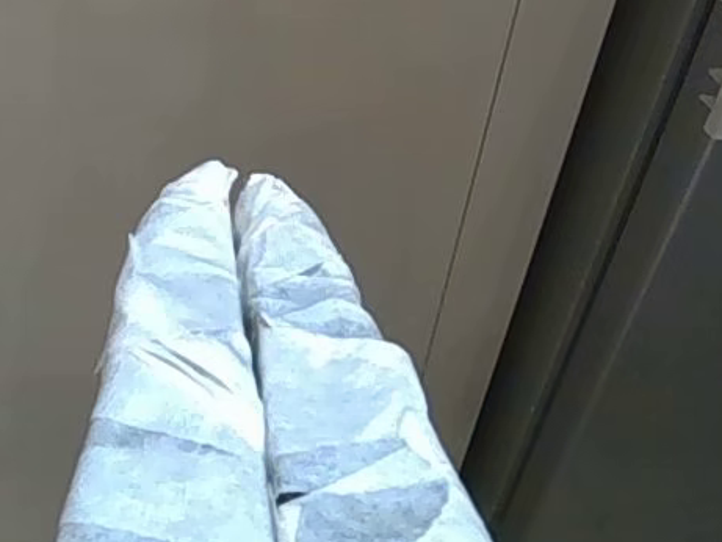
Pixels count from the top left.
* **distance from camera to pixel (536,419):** 961 mm.
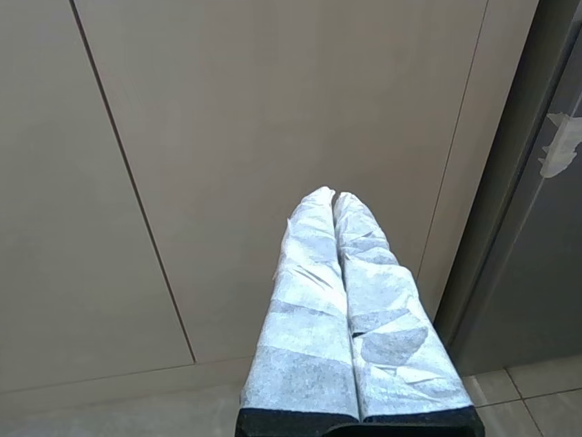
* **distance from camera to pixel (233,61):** 508 mm.
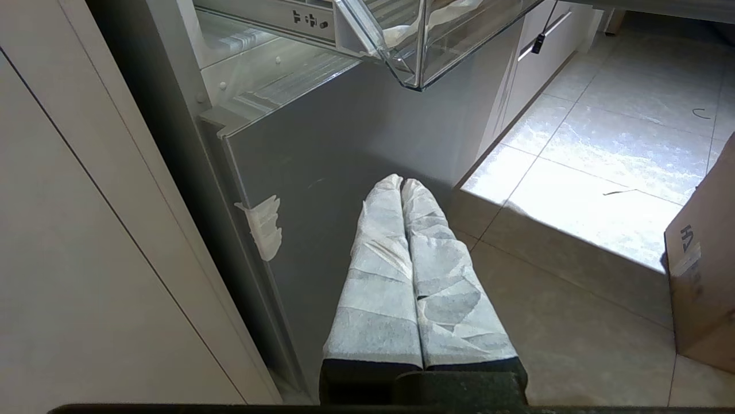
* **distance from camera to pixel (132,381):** 429 mm.
